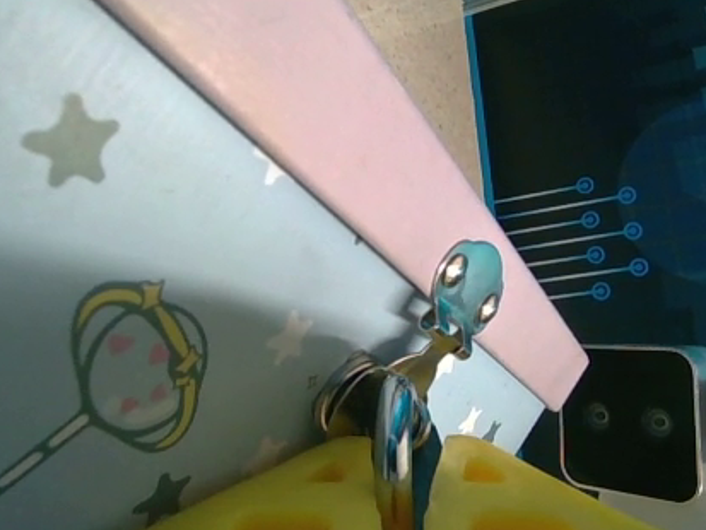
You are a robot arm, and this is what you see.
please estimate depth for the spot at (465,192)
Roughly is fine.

3 in

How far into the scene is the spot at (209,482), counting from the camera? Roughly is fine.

3 in

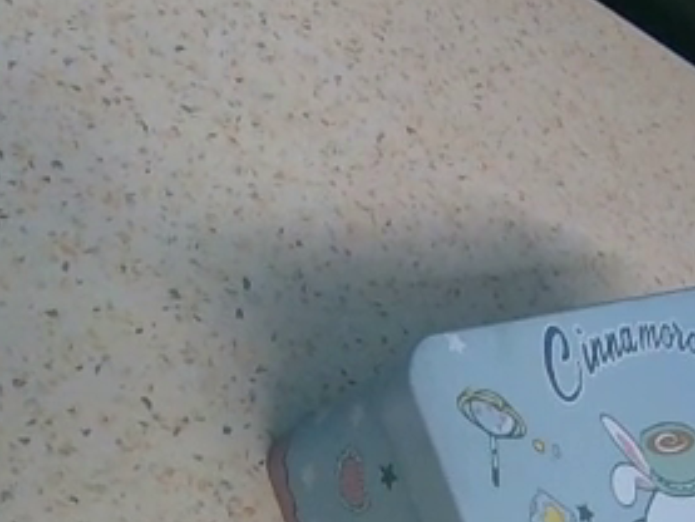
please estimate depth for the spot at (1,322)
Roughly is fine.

11 in

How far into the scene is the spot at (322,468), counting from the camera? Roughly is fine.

11 in

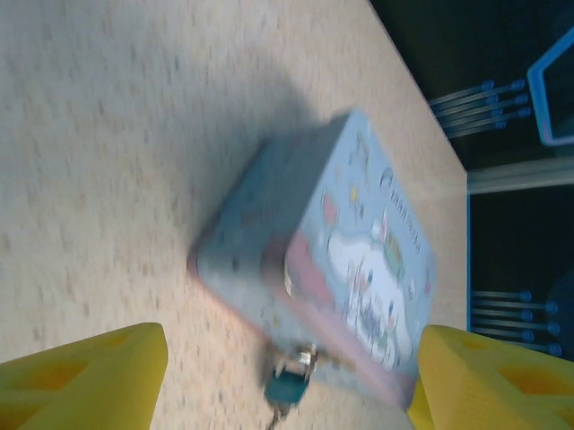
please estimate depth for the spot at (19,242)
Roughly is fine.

5 in

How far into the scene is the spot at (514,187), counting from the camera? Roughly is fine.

29 in

